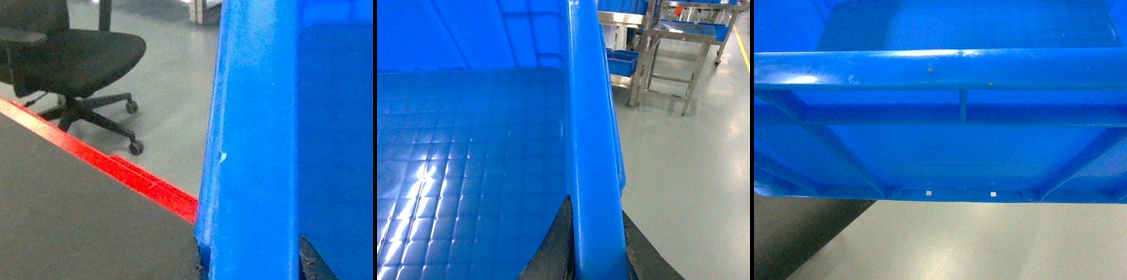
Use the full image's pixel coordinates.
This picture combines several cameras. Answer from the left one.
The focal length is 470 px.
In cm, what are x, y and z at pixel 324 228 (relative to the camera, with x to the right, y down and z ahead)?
(7.1, 4.6, 24.0)

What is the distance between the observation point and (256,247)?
8.0cm

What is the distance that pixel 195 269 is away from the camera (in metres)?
0.082

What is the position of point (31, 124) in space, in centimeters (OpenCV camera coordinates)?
(-24.7, -2.4, 76.5)

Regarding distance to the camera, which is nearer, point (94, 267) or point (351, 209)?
point (351, 209)

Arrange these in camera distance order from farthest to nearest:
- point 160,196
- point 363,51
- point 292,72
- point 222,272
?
point 160,196 → point 363,51 → point 292,72 → point 222,272

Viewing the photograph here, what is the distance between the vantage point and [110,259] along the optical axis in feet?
1.633

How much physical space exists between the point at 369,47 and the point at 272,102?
8.55 inches

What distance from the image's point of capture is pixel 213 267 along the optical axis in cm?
7.9

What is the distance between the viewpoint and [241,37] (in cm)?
10.9

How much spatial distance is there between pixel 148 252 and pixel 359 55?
0.314 meters

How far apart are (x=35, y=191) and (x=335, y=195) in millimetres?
460

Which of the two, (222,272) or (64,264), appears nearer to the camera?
(222,272)

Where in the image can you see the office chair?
(41, 15)

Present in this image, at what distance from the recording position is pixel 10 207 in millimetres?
589

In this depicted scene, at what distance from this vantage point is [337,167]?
0.832 feet

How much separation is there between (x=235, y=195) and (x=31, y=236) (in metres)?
0.500

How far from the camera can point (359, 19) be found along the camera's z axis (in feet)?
0.962
